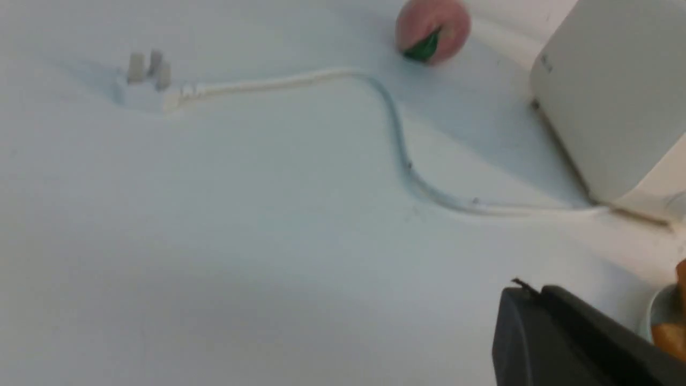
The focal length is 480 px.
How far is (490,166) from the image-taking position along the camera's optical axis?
41.1 centimetres

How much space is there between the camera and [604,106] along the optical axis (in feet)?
1.362

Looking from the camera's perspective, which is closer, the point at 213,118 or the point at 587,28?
the point at 213,118

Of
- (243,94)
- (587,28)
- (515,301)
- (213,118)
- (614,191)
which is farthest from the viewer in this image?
(587,28)

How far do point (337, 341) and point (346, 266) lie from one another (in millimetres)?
49

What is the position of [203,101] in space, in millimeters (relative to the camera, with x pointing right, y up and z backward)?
(-99, 68, -340)

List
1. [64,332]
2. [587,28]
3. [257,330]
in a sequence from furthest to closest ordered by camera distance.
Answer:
[587,28], [257,330], [64,332]

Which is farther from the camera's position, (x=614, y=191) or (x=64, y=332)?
(x=614, y=191)

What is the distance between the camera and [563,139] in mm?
462

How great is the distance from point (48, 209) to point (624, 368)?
0.804ft

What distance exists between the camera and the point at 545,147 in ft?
1.575

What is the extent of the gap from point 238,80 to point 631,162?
0.311 meters

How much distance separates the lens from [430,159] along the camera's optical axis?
38.8 cm

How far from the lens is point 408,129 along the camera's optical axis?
411 mm

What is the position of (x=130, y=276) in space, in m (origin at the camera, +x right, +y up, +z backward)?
(-0.099, -0.036, -0.224)

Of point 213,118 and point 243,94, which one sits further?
point 243,94

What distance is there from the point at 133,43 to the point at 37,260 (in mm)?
207

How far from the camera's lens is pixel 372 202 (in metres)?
0.322

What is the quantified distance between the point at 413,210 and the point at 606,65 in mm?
241

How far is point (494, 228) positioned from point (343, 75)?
0.642ft

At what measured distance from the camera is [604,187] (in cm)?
40.1

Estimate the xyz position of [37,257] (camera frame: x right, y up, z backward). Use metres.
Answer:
(-0.137, -0.026, -0.215)

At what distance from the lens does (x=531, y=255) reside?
341mm
